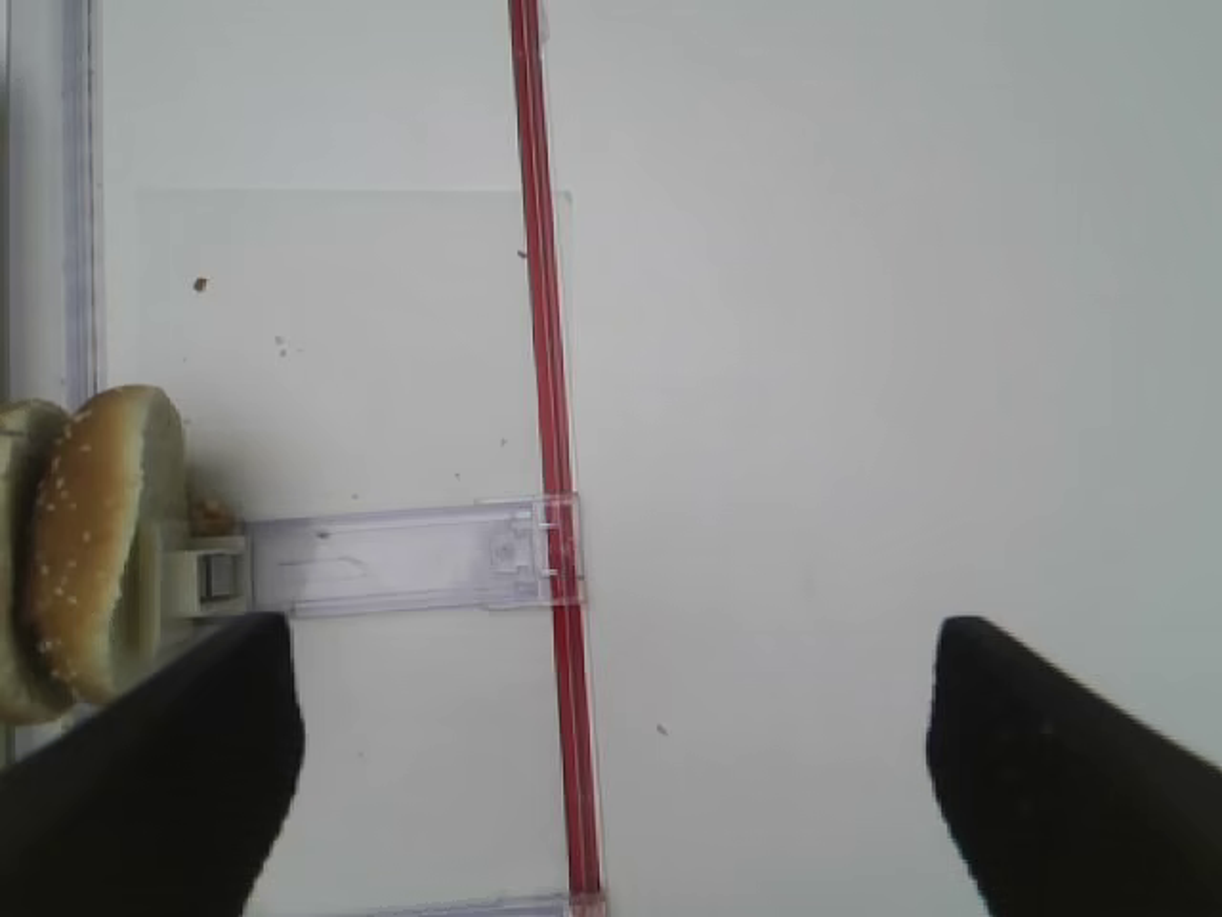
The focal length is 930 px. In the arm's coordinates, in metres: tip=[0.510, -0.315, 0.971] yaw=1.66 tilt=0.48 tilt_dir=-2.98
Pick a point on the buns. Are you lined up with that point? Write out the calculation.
Buns: at (96, 537)
Spot straight below the gripper: (629, 581)
Error right in the image ≈ -0.136 m
Error up in the image ≈ 0.015 m
Image right, in the arm's axes = (cos(yaw), sin(yaw)) = (cos(1.66), sin(1.66)) = (-0.089, 0.996)
Image up, in the arm's axes = (-sin(yaw), cos(yaw)) = (-0.996, -0.089)
Move = error right × image right + error up × image up = -0.136 × (-0.089, 0.996) + 0.015 × (-0.996, -0.089) = (-0.003, -0.137) m
Target = tip + move = (0.510, -0.315) + (-0.003, -0.137) = (0.507, -0.452) m
Distance to move = √((-0.003)² + (-0.137)²) = 0.137 m
Lined up (within 0.02 m)? 0.137 ≥ 0.02, so no
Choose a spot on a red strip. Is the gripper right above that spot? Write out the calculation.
Red strip: at (556, 575)
Spot straight below the gripper: (629, 581)
Error right in the image ≈ -0.026 m
Error up in the image ≈ 0.001 m
Image right, in the arm's axes = (cos(yaw), sin(yaw)) = (cos(1.66), sin(1.66)) = (-0.089, 0.996)
Image up, in the arm's axes = (-sin(yaw), cos(yaw)) = (-0.996, -0.089)
Move = error right × image right + error up × image up = -0.026 × (-0.089, 0.996) + 0.001 × (-0.996, -0.089) = (0.001, -0.026) m
Target = tip + move = (0.510, -0.315) + (0.001, -0.026) = (0.511, -0.341) m
Distance to move = √(0.001² + (-0.026)²) = 0.026 m
Lined up (within 0.02 m)? 0.026 ≥ 0.02, so no
